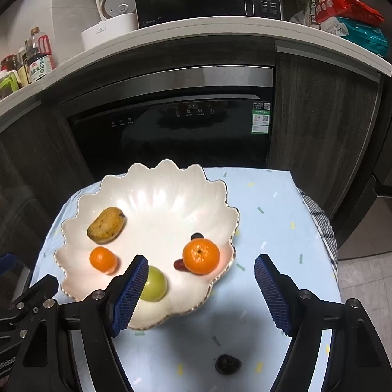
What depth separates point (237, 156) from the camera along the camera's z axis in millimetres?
498

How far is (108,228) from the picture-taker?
282 mm

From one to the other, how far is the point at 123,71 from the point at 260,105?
13.13 inches

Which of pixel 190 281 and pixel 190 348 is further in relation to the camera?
pixel 190 281

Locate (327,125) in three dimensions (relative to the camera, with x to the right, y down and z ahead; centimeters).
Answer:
(34.3, -19.1, 37.4)

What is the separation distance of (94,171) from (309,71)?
713 mm

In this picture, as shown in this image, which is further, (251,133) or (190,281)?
(251,133)

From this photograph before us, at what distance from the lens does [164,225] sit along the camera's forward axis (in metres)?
0.314

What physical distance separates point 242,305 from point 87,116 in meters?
0.583

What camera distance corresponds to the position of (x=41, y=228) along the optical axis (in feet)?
1.331

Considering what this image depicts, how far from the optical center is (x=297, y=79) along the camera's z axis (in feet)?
1.041

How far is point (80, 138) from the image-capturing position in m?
0.495

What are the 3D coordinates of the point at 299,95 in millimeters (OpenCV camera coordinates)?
(238, -240, 343)

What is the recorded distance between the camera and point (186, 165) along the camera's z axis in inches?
21.32

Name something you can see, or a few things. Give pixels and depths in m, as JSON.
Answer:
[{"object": "dark oven door", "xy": [173, 132], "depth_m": 0.469}, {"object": "dark fruit", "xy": [227, 364], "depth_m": 0.139}]

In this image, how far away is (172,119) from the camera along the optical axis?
441 millimetres

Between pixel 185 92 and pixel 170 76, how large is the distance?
0.173 ft

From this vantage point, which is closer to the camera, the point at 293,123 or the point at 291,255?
the point at 291,255
